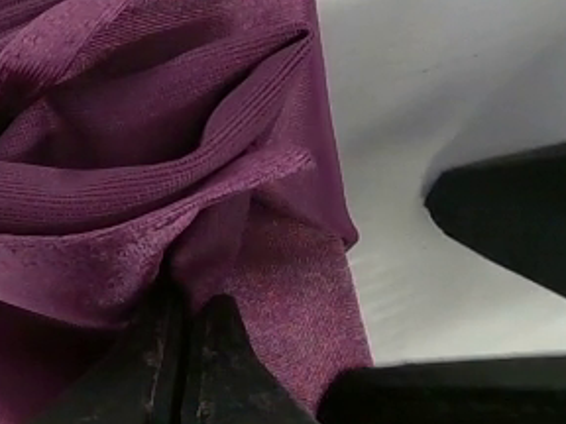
(1) Say how far the spot at pixel (433,366) is from the spot at pixel (48,330). Give it in centimeters. Leave out the unit.
Solution: 6.3
(2) Say how far the spot at pixel (541,156) is from the spot at pixel (354,381). Give it in centimeters. Leave out the unit.
Solution: 7.5
(3) Say how far the spot at pixel (565,360) is from the spot at pixel (71,32). Give it in centimeters. Leave out the unit.
Solution: 8.0
